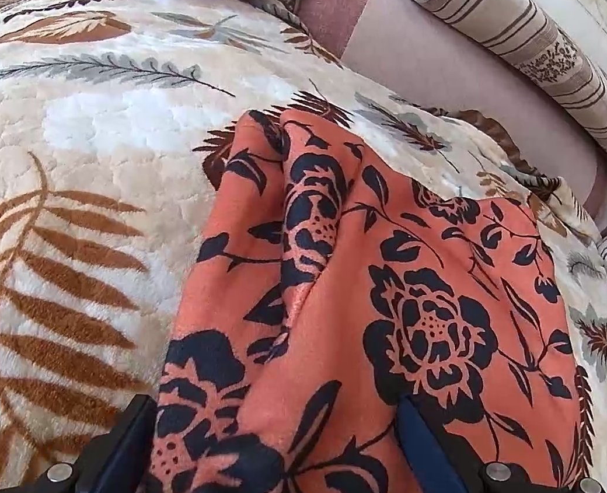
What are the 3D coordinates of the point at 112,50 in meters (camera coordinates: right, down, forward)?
(-0.168, -0.190, 0.261)

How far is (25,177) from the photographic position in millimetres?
135

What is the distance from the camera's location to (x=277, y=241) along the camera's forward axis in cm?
13.7

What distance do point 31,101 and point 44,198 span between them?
4.41 inches

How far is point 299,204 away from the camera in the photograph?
0.130m

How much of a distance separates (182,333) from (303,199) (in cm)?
6.4

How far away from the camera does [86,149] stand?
0.556 ft

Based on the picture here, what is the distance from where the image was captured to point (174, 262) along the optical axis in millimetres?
149

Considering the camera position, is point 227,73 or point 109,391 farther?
point 227,73

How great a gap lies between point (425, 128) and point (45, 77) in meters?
0.439

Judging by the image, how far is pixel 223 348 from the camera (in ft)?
0.324

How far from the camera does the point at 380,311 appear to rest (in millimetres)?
122

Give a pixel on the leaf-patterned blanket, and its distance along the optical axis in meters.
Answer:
(3, 207), 0.118 meters

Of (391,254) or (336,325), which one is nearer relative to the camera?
(336,325)

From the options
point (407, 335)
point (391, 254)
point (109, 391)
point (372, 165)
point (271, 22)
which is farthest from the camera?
point (271, 22)

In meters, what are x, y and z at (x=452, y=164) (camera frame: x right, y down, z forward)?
(0.185, -0.106, 0.412)

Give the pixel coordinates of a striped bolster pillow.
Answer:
(538, 48)

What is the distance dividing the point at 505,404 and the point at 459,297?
0.052 m

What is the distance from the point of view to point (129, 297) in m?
0.126
